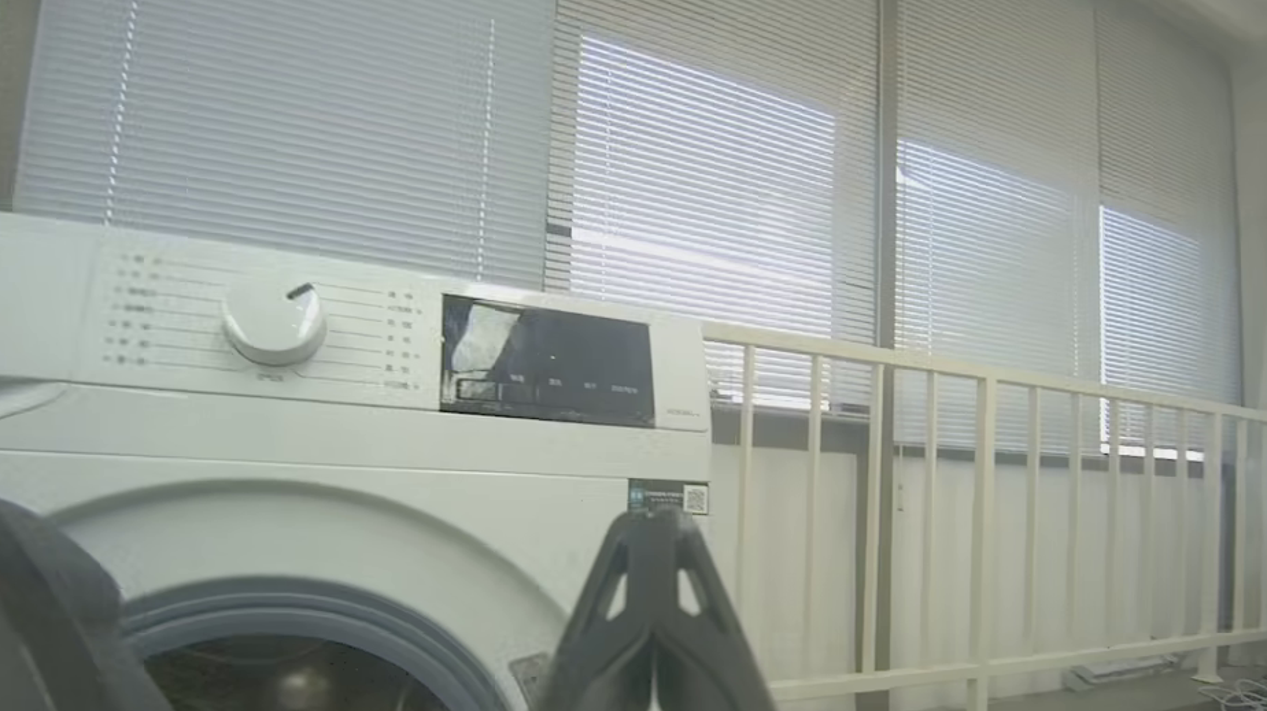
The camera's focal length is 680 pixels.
Should the operator aim the camera further right or left to frame the knob in the middle?
left
If someone looks at this photo as it is, which side, left or right, should they search for the knob?
left
To set a sponge in the same half of the image as the white washing machine near (338, 447), should the robot put it in the left or right half?
left
